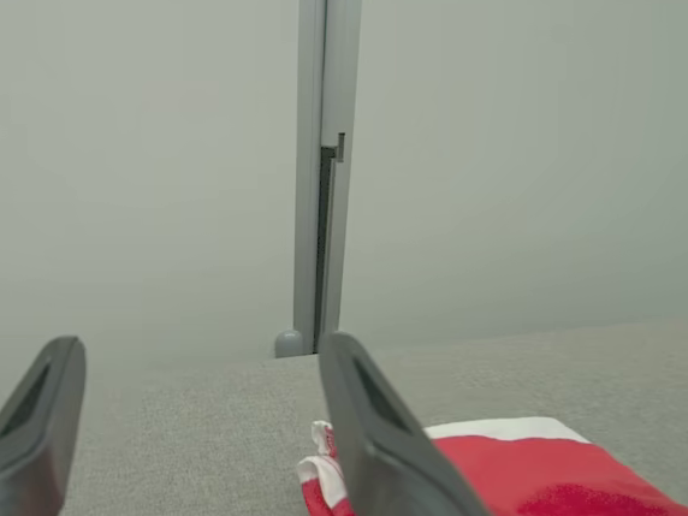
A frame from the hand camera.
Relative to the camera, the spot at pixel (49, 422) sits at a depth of 7 cm.
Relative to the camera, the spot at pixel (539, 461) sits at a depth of 27 cm.
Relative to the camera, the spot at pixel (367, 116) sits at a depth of 74 cm.
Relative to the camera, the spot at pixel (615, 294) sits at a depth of 93 cm.
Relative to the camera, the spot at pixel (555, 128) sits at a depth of 81 cm.
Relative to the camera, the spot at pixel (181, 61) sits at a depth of 66 cm.
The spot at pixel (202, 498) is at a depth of 31 cm.
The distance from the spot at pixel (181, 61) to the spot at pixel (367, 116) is 23 cm.
